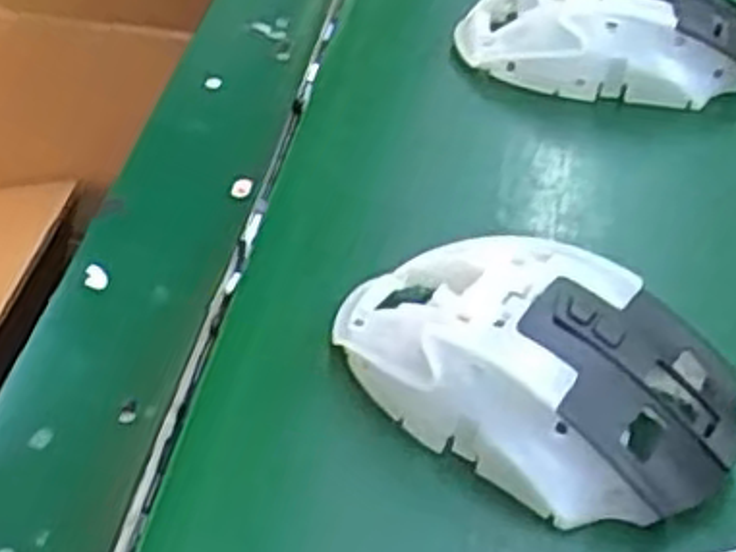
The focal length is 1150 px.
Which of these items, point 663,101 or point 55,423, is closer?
point 55,423

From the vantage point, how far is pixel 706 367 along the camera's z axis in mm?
314

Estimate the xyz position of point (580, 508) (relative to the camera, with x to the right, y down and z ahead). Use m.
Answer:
(0.055, 0.060, 0.298)

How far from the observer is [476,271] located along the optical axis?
32.3 cm

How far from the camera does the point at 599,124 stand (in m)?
0.436

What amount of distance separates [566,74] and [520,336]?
0.539 ft

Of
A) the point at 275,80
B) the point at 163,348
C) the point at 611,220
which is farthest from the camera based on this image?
the point at 275,80

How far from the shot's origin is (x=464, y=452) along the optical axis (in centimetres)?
31.3

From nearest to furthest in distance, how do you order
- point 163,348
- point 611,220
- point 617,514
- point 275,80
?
point 617,514
point 163,348
point 611,220
point 275,80

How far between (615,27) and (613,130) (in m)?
0.037

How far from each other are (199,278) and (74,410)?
0.200 feet

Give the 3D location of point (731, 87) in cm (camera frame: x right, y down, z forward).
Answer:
(13.7, -7.1, 44.5)

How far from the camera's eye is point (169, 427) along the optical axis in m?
0.316

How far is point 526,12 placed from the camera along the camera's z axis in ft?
1.440

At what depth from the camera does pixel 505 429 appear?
0.982ft

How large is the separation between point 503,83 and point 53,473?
0.770 ft

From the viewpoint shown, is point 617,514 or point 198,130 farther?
point 198,130

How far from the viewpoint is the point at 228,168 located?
0.400 m

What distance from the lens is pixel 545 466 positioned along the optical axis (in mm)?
297

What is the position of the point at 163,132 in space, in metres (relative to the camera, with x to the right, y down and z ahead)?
(-0.073, -0.051, 0.408)

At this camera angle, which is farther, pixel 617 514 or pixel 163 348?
pixel 163 348

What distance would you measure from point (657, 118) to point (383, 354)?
0.175 metres

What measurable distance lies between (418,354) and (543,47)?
0.171m
